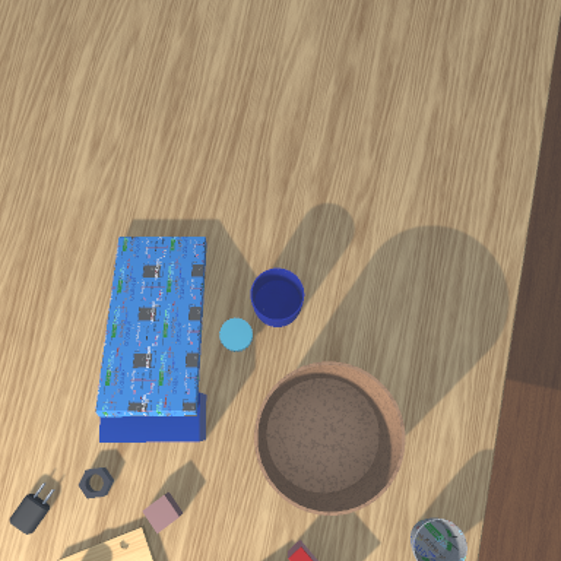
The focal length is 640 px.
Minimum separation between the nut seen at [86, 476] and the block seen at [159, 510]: 4.9 cm
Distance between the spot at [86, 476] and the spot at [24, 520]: 8.2 cm
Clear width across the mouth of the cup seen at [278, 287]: 5.8 cm
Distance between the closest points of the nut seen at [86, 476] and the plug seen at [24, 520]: 3.0 cm
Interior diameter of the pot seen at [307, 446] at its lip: 14.7 cm
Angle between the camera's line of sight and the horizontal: 78°
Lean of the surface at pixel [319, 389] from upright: 90°
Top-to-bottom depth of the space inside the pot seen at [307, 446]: 10.6 cm
